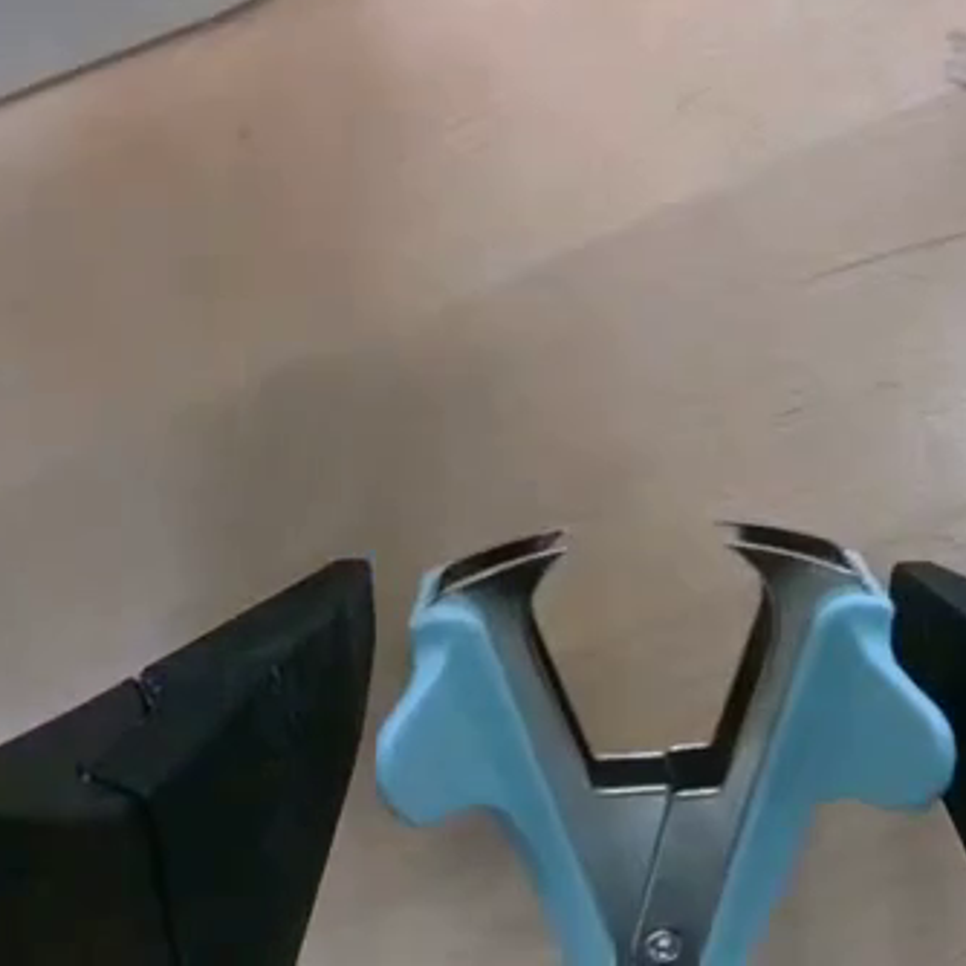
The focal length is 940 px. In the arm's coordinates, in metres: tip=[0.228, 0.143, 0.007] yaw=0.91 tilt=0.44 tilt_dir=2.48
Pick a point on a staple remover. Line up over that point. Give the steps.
Staple remover: pixel (611, 831)
Going straight down, the gripper lands at: (623, 611)
Error right in the image ≈ -0.003 m
Error up in the image ≈ -0.022 m
Image right, in the arm's axes = (cos(yaw), sin(yaw)) = (cos(0.91), sin(0.91)) = (0.614, 0.790)
Image up, in the arm's axes = (-sin(yaw), cos(yaw)) = (-0.790, 0.614)
Move = error right × image right + error up × image up = -0.003 × (0.614, 0.790) + (-0.022) × (-0.790, 0.614) = (0.016, -0.016) m
New position = tip + move = (0.228, 0.143) + (0.016, -0.016) = (0.244, 0.127) m
Distance to move = √(0.016² + (-0.016)²) = 0.023 m
Lined up before moving (within 0.02 m)? 0.023 ≥ 0.02, so no
